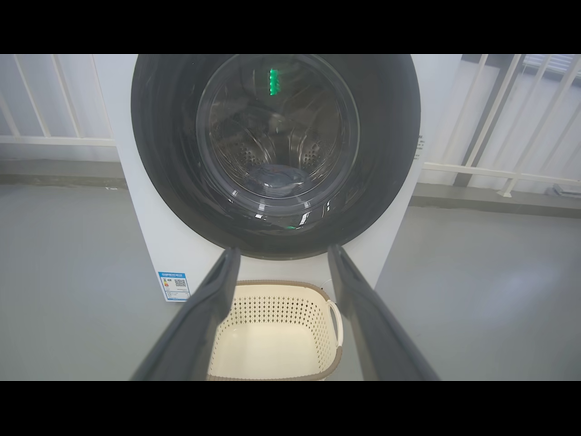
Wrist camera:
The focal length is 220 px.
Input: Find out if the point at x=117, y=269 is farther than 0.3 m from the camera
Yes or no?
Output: Yes.
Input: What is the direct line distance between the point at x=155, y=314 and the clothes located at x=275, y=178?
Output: 0.480 m.
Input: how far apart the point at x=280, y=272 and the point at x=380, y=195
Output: 0.295 m.
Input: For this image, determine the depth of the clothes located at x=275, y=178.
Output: 0.460 m.
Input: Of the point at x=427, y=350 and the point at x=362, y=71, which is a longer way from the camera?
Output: The point at x=427, y=350.
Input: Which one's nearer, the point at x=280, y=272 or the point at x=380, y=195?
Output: The point at x=380, y=195.
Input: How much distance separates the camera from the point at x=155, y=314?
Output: 0.565 m.
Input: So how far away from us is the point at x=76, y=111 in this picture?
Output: 0.987 m.
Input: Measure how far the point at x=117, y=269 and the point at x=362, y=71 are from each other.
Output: 0.841 m.
